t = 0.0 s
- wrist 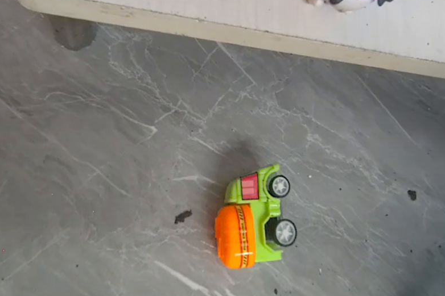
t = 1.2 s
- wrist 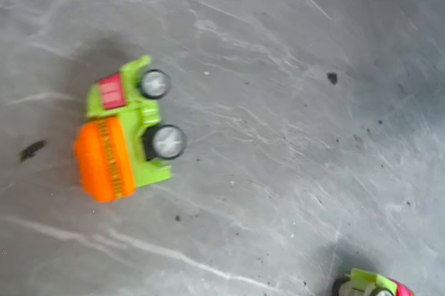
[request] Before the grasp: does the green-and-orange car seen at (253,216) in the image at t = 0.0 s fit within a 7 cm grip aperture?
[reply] Yes
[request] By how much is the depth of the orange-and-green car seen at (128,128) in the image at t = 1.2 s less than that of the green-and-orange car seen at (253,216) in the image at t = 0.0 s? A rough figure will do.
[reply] 5 cm
